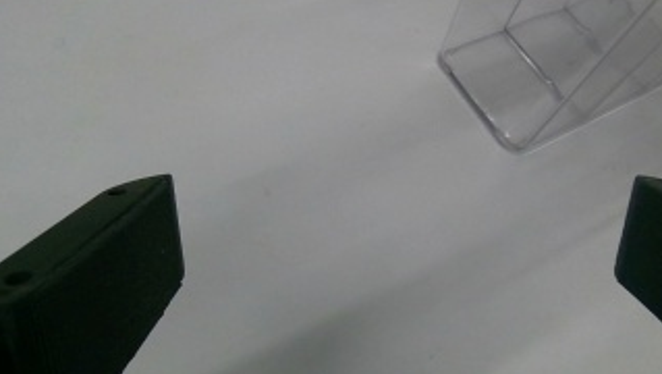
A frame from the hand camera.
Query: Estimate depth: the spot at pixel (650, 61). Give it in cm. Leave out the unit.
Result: 16.6
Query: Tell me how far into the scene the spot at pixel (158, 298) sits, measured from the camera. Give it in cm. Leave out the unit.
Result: 8.3
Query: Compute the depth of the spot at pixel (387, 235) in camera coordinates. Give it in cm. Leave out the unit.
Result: 16.1
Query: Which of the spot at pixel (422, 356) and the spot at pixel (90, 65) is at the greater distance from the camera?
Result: spot at pixel (90, 65)
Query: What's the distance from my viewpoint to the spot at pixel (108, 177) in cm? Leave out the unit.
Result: 16.3
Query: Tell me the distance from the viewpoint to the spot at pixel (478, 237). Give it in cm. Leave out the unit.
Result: 16.4
